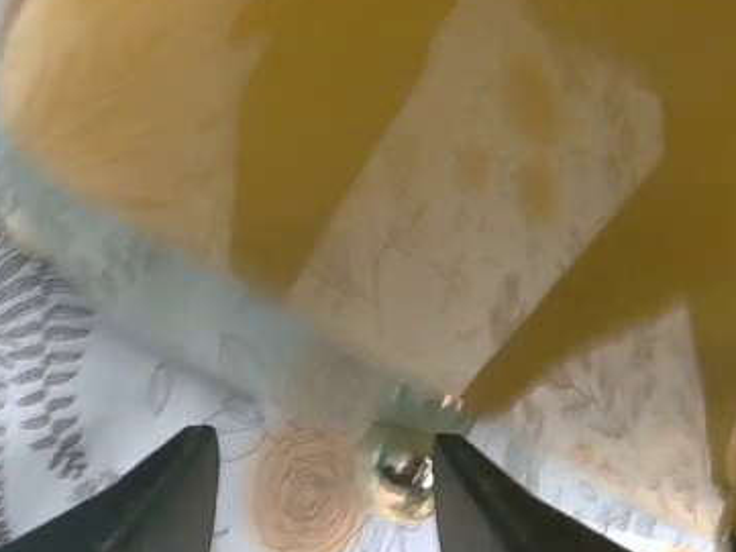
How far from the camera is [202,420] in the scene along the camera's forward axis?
0.200 metres

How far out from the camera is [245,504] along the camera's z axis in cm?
20.7

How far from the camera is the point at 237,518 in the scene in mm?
205

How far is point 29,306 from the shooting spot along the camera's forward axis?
17.3 centimetres

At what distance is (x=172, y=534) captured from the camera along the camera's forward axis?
105mm
